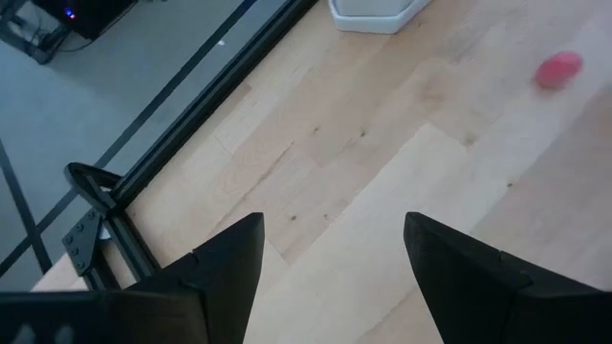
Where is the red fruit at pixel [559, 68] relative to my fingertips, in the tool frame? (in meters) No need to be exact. right: 0.20 m, then up: 0.05 m, then forward: 0.18 m
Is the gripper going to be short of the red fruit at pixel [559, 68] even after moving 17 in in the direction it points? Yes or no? no
